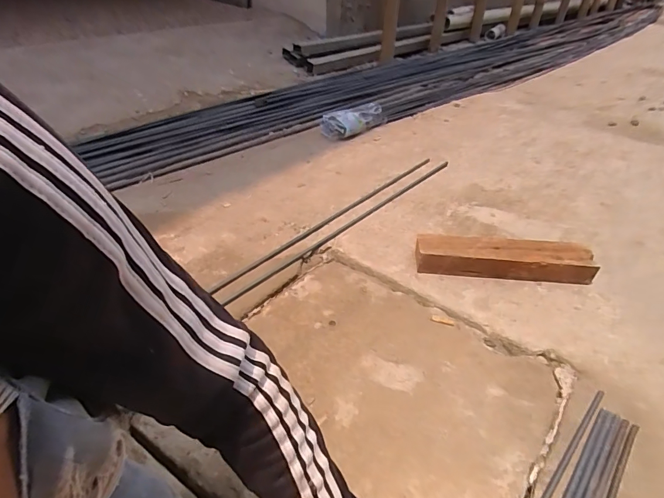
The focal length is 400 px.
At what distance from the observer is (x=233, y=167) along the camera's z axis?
1221mm

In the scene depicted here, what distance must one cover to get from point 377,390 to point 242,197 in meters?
0.663

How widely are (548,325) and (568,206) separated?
492 millimetres

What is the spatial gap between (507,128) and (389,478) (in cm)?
144.2

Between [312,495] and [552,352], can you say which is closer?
[312,495]

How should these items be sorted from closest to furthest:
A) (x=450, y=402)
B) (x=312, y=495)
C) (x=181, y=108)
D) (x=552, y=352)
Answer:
(x=312, y=495) → (x=450, y=402) → (x=552, y=352) → (x=181, y=108)

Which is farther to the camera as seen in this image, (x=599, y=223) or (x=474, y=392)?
(x=599, y=223)

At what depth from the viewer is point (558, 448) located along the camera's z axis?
0.559m

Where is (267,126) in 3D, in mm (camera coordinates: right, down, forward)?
(-238, -454, 1493)

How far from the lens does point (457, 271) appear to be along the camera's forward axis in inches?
32.63

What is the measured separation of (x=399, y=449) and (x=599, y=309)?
0.487 m

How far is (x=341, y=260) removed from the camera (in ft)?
2.936

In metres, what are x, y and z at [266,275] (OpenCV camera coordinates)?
(-0.133, 0.054, 0.825)

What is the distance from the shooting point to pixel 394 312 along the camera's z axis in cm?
76.9

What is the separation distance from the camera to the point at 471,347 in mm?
699

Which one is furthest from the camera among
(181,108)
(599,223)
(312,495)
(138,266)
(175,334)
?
(181,108)

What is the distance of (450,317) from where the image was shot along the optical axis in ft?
2.472

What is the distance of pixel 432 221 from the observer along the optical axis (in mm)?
1005

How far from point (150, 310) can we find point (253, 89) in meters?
1.806

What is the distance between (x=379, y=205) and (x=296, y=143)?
0.481 m

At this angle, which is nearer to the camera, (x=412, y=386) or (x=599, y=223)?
(x=412, y=386)

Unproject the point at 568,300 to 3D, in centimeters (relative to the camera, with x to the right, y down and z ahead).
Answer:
(45.6, 10.0, 77.8)

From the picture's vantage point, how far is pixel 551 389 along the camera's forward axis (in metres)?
0.630
